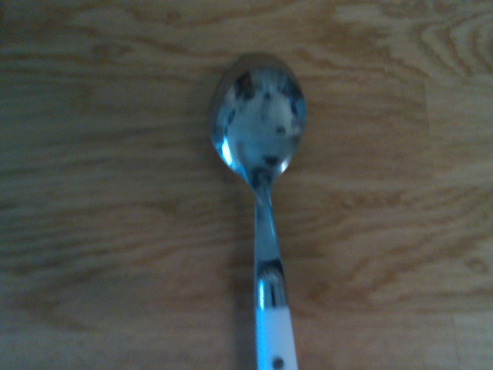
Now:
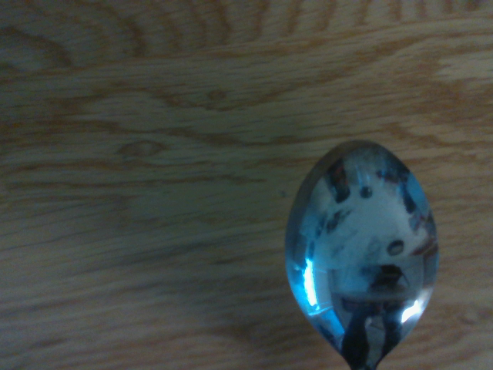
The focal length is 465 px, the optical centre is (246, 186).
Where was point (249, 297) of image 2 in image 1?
[181, 178]
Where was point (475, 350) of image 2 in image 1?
[352, 228]
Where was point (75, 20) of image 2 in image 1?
out of view
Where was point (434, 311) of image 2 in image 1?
[321, 195]
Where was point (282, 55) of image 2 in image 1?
out of view
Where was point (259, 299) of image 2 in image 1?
[189, 180]
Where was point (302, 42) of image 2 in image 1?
out of view
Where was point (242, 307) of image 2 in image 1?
[175, 186]
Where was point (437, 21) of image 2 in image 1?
out of view
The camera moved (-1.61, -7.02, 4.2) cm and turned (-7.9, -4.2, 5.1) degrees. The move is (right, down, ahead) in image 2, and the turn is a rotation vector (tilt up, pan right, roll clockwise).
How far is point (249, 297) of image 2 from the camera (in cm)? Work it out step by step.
Match in image 1: (181, 178)
Lens distortion: small
With the camera's turn undone = (181, 178) rotated by (7.9, 4.2, -5.1) degrees = (212, 118)
Shift in y = 118 - 297 = -179 px
Pixels from centre = 118 - 186 = -68 px
Depth = (focal length · move down - pixels from centre · move ahead) / shift = (465 · (-7.02) - (-68) · 4.2) / (-179) = (-3264.3 - (-285.6)) / (-179) = -2978.7 / (-179) = 16.6 cm
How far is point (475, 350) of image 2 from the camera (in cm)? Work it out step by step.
Match in image 1: (352, 228)
Lens distortion: small
With the camera's turn undone = (352, 228) rotated by (7.9, 4.2, -5.1) degrees = (389, 153)
Shift in y = 153 - 350 = -197 px
Pixels from centre = 153 - 186 = -33 px
Depth = (focal length · move down - pixels from centre · move ahead) / shift = (465 · (-7.02) - (-33) · 4.2) / (-197) = (-3264.3 - (-138.6)) / (-197) = -3125.7 / (-197) = 15.9 cm
